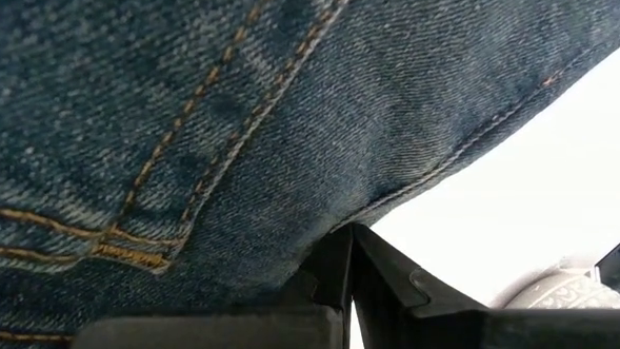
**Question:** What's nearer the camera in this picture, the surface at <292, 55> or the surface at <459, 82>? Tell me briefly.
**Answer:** The surface at <292, 55>, it seems.

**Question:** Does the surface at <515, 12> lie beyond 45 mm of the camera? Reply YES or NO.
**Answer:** YES

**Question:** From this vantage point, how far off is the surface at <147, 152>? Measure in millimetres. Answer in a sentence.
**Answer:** I'd estimate 65 mm.

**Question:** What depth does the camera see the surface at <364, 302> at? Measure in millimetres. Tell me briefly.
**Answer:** 83 mm or so.

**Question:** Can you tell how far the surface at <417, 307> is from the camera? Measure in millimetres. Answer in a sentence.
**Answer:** The camera is 57 mm from the surface at <417, 307>.

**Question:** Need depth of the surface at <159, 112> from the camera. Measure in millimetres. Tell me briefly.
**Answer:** Estimated at 61 mm.

